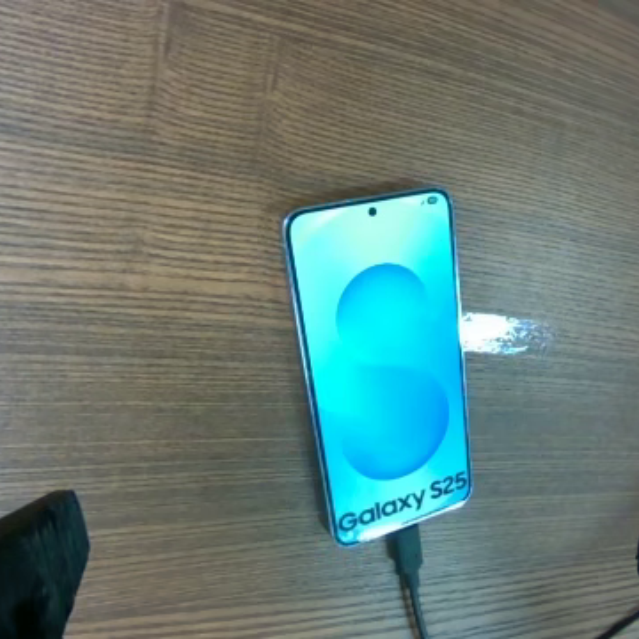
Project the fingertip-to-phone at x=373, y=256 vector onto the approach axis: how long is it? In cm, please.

14.0

